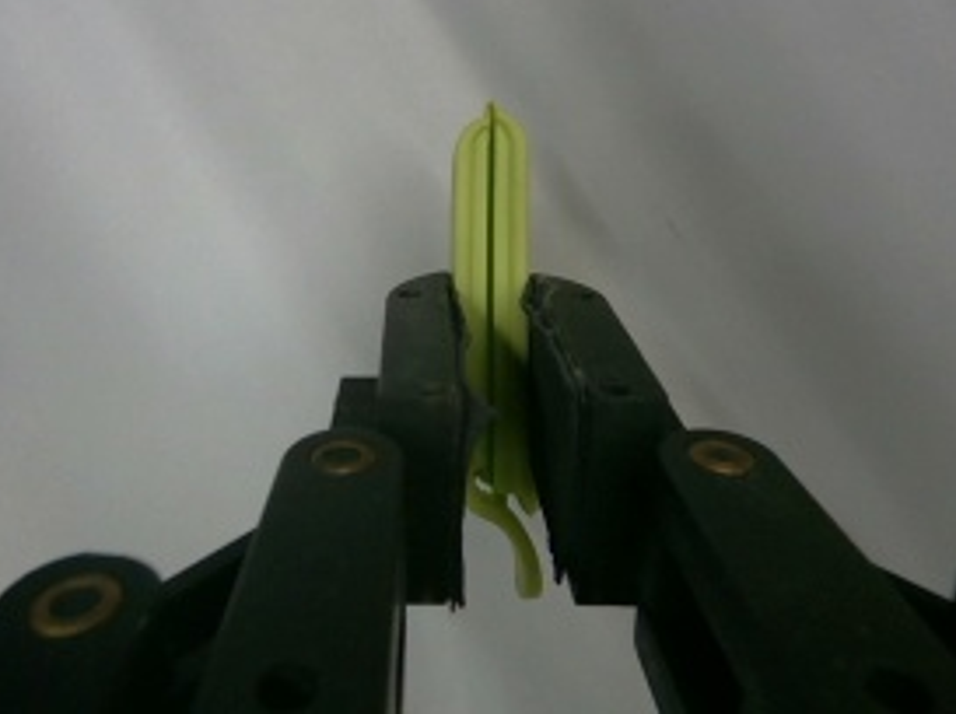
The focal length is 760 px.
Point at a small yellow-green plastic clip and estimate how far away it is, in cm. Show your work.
Pixel: (492, 250)
Edges: (487, 103), (502, 530)
Span in pixels = sqrt((502 - 487)^2 + (530 - 103)^2) = 427 px
Physical span ≈ 5.1 cm
Depth = focal length * physical span / span in pixels = 760 * 5.1 / 427 = 9.1 cm
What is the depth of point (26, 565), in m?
0.132
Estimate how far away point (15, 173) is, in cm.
14.3
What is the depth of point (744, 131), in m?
0.136
